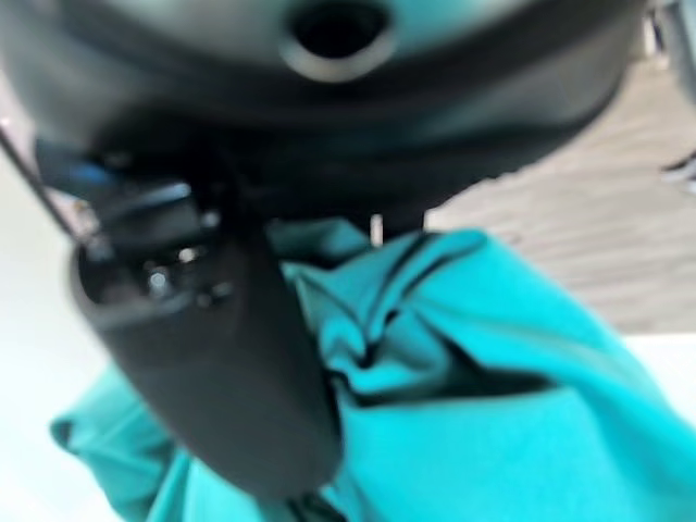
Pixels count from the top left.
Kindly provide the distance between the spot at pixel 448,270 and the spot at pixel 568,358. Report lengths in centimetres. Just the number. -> 3.8
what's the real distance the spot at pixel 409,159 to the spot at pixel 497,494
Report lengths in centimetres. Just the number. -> 7.8
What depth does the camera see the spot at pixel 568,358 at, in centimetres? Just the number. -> 8.3
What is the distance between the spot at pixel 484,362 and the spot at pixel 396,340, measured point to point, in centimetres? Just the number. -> 2.3
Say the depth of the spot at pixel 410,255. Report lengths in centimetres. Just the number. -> 8.1
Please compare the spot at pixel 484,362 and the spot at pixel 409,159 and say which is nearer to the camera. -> spot at pixel 409,159
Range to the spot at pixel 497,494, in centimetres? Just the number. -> 7.6
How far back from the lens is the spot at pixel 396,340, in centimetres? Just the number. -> 8.0
